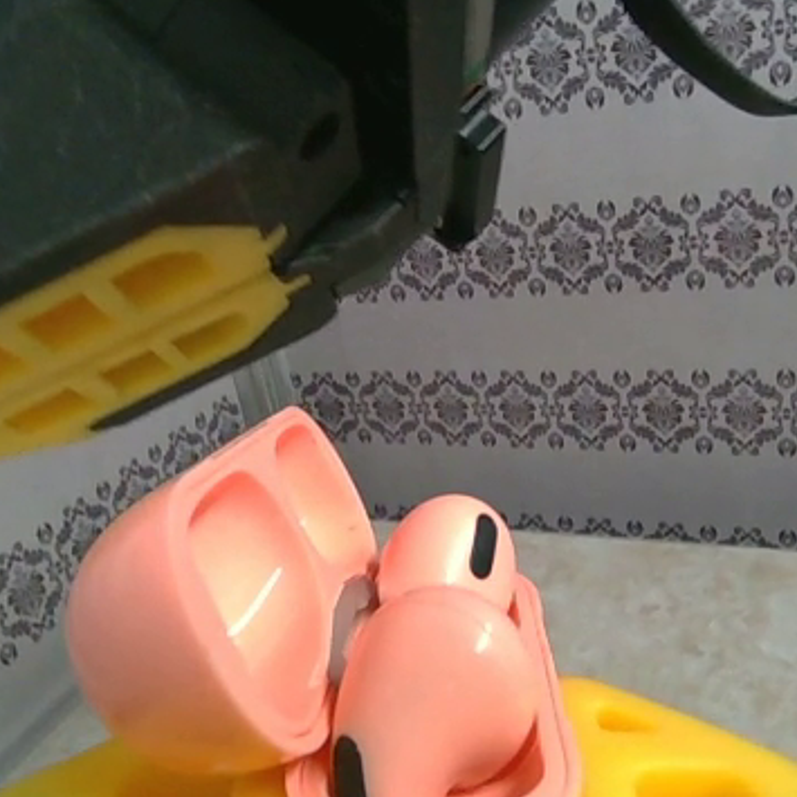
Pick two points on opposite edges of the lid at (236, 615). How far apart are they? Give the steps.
Physical size ≈ 2.1 cm
Opposite edges: (158, 491), (320, 747)
Apparent size = √((320 - 158)² + (747 - 491)²) = 303 px
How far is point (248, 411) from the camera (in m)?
0.81
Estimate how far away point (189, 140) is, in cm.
8.1
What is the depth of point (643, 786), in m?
0.07
